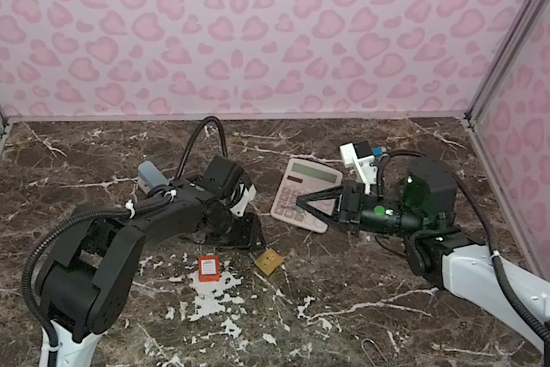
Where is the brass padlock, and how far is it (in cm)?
(269, 261), 96.8 cm
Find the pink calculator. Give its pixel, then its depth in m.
(302, 177), 1.080 m
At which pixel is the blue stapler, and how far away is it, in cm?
(151, 177), 104.4 cm
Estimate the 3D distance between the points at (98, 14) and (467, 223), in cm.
88.6
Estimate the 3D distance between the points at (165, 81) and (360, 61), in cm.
45.7
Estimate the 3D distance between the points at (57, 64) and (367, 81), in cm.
72.9
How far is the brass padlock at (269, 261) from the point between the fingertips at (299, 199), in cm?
21.3
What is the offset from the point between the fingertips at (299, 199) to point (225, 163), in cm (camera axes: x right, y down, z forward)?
-11.8, -5.8, 3.3
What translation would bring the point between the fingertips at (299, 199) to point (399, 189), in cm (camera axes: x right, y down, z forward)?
13.7, -2.1, -6.3
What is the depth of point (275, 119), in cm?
122.5
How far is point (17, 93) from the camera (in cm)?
120.4
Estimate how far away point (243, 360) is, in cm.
86.1
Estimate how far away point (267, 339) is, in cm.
88.3
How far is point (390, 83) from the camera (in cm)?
119.7
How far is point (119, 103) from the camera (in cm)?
123.6
